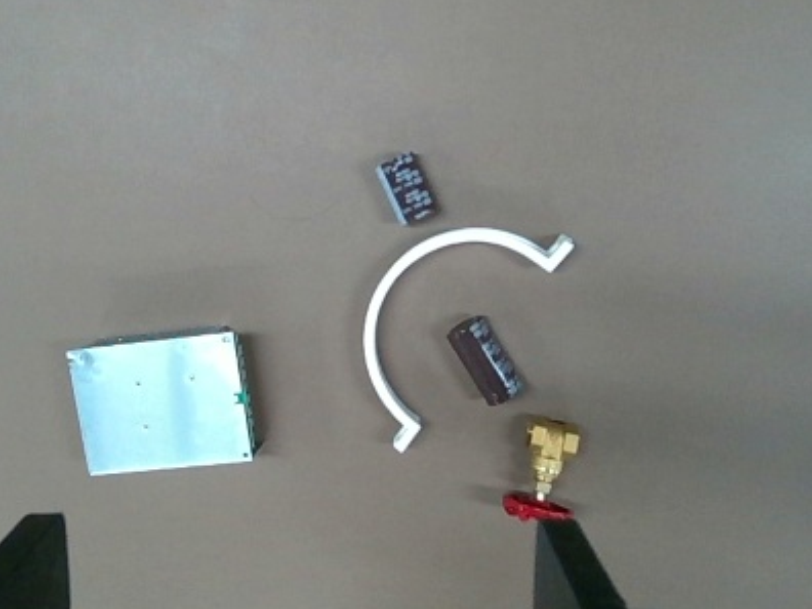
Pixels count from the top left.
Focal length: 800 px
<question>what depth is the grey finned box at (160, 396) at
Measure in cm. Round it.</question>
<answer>59 centimetres from the camera.</answer>
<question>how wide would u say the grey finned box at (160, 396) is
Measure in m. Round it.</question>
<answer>roughly 0.13 metres</answer>
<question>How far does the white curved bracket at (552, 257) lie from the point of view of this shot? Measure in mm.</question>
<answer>Somewhere near 564 millimetres.</answer>
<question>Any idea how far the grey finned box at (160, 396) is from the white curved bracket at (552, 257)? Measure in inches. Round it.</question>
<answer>Straight line: 12 inches.</answer>
